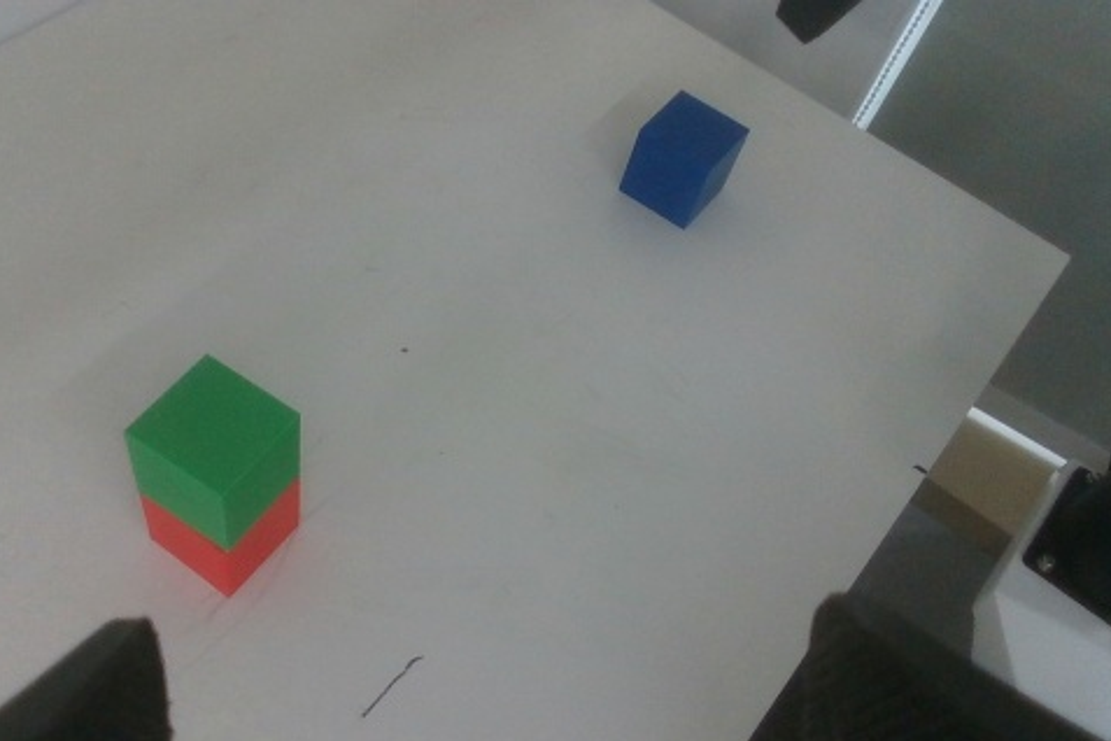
**Check whether the width of the green cube at (x=213, y=439) is under 13 cm.**
Yes.

**Give your best guess for how wide the blue cube at (x=688, y=140) is.**
6.0 cm.

